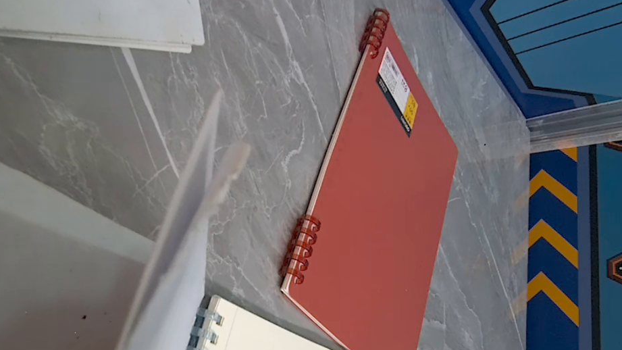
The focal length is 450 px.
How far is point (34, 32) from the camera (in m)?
0.19
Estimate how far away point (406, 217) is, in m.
0.41
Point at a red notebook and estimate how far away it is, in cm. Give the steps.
Pixel: (365, 240)
Opposite edges: (342, 344), (403, 49)
Span in the image = √((403 − 342)² + (344 − 49)²) = 301 px
True span ≈ 25.8 cm
Distance from the camera = focal length × true span ÷ span in the image = 450 × 25.8 ÷ 301 = 38.6 cm
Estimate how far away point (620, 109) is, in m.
0.68
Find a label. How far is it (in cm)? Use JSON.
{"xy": [392, 80], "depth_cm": 40.1}
